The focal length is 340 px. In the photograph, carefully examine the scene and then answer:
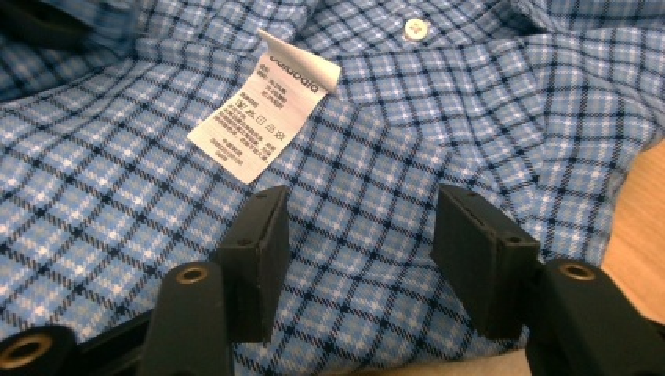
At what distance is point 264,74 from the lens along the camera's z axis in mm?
136

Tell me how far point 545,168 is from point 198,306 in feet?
0.433

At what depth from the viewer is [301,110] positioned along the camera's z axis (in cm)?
13.1

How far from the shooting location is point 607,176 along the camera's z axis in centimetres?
12.5

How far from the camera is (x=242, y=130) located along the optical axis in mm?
129

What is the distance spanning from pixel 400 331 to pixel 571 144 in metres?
0.099

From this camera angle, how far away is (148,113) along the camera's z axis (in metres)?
0.127

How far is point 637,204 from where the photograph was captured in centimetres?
13.4

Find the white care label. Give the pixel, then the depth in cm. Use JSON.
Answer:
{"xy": [261, 118], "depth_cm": 13.1}

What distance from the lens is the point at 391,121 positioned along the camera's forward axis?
136 mm

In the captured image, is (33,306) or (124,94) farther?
(124,94)

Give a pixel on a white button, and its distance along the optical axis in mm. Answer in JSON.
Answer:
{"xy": [416, 28], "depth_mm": 158}

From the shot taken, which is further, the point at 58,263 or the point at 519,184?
the point at 519,184

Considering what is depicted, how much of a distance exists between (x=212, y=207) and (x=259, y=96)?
0.155ft

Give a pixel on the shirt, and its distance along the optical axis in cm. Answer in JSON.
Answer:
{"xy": [584, 195], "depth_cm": 12.4}

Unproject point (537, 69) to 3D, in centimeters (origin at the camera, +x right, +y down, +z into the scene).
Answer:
(8.8, -5.1, 14.6)

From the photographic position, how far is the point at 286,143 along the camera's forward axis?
12.8 cm

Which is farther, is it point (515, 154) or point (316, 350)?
point (515, 154)

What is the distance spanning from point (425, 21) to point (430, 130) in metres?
0.061

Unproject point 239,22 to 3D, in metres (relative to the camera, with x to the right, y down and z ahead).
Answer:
(-0.041, -0.073, 0.150)
